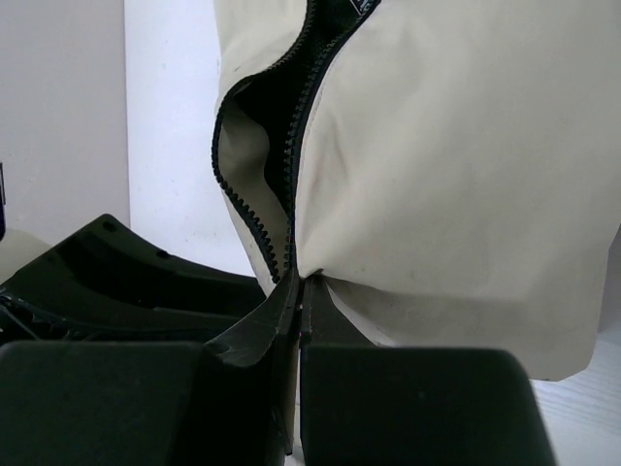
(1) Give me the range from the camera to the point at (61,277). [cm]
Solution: 17.2 cm
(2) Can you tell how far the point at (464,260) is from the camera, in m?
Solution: 0.143 m
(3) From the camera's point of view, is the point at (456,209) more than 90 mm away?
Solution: yes
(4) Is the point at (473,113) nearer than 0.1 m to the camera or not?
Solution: no
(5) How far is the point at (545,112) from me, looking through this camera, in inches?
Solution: 5.4 in
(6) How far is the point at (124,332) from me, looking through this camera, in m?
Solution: 0.160 m
